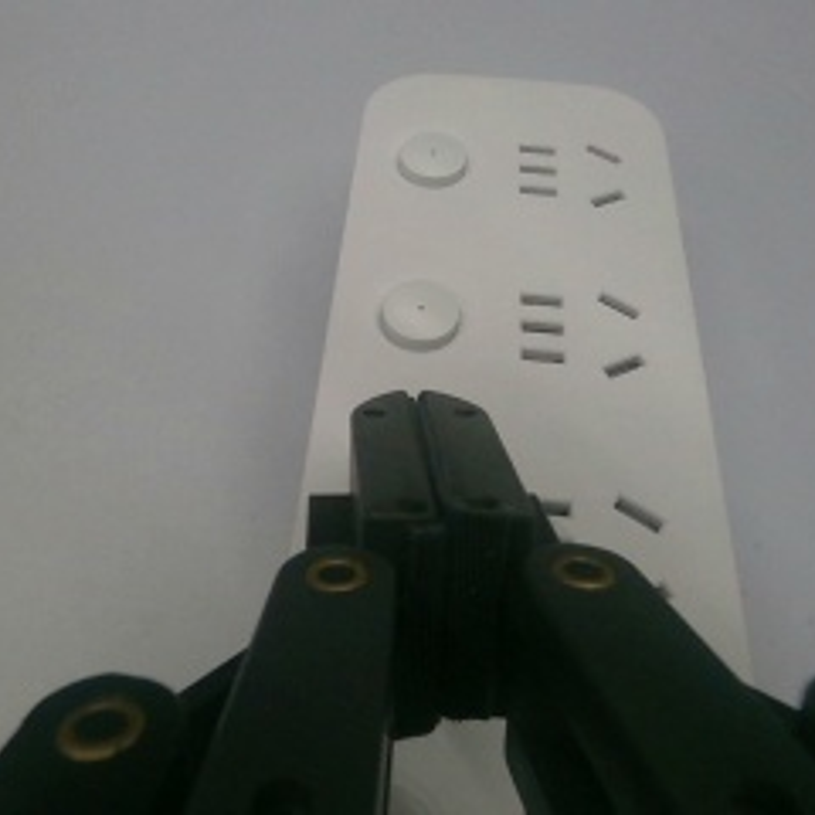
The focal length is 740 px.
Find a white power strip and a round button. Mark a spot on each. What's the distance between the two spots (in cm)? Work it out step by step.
White power strip: pixel (514, 297), depth ≈ 13.7 cm
Round button: pixel (419, 317), depth ≈ 13.2 cm
Offset across the image ≈ 1.9 cm
Depth offset = 13.7 - 13.2 = 0.5 cm
Total distance = √(offset across the image² + depth offset²) = √(1.9² + 0.5²) = 2.0 cm
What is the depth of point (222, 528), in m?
0.15
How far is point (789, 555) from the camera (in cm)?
14.5
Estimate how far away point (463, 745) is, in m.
0.08
